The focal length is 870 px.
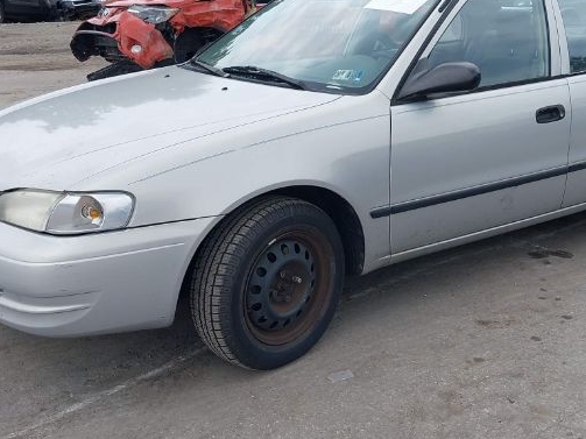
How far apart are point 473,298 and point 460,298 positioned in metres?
0.06

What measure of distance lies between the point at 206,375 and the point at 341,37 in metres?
1.75

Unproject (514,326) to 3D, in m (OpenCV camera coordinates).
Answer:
(1.04, 0.50, 4.08)

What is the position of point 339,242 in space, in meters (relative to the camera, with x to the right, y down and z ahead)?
(0.20, 0.10, 3.79)

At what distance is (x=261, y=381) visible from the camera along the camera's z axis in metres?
3.62

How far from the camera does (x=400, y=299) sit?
4.42m

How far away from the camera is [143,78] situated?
180 inches

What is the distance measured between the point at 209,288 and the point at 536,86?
2.06m

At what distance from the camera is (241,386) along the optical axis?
3598 mm

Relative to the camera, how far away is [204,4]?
10.3 metres

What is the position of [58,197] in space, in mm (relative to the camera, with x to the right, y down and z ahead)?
(-858, -83, 3249)

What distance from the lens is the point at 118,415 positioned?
11.2 feet

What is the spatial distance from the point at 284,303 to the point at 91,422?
892 millimetres

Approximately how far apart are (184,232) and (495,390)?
1.39 meters

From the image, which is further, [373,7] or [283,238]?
[373,7]

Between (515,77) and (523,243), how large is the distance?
1.27m

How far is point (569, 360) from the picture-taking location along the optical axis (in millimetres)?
3733

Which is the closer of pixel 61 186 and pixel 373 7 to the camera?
pixel 61 186

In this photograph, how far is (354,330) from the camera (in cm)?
409

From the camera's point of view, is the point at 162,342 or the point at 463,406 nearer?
the point at 463,406

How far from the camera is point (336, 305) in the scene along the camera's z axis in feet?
12.7
